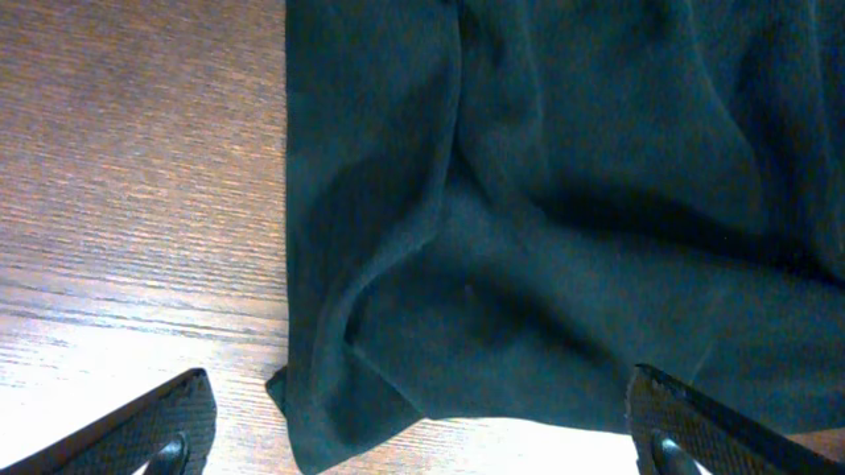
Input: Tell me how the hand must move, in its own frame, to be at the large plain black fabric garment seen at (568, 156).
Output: Right: 6.0 centimetres; up: 2.5 centimetres; forward: 10.2 centimetres
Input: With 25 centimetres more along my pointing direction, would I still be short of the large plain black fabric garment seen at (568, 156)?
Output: Nope
